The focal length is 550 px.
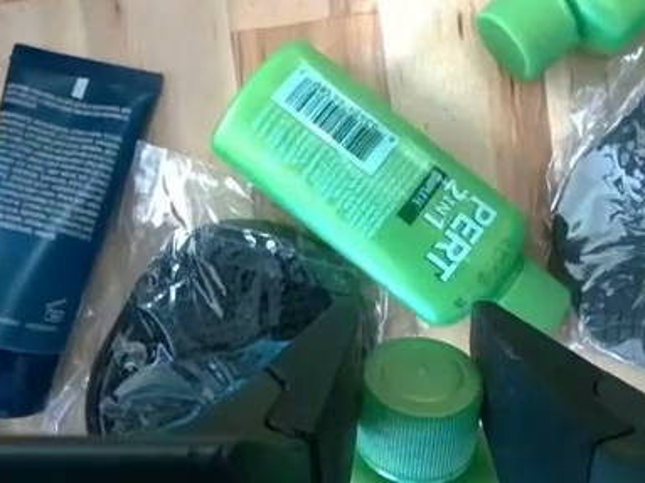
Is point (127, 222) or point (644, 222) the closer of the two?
point (644, 222)

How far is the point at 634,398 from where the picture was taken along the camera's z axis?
0.212 feet

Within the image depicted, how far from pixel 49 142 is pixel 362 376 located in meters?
0.119

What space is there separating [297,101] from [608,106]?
85 millimetres

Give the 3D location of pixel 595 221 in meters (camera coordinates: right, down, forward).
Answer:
(0.073, -0.005, 0.140)

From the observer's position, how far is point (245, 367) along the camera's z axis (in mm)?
154

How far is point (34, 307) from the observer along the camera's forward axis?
0.151 m

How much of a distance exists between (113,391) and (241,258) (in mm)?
57

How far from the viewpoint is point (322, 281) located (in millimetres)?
151

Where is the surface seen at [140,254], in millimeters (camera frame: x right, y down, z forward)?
(-54, 4, 167)

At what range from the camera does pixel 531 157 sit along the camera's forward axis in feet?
0.492

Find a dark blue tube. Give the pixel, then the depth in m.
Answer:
[44,219], 0.154 m

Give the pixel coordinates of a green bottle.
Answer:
(416, 423)

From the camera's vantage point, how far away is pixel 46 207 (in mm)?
155

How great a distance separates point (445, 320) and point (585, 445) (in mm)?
75

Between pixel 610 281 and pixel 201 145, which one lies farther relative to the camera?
pixel 201 145

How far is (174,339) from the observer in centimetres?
15.4

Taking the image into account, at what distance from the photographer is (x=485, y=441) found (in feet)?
0.308

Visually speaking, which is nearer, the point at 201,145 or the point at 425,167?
the point at 425,167
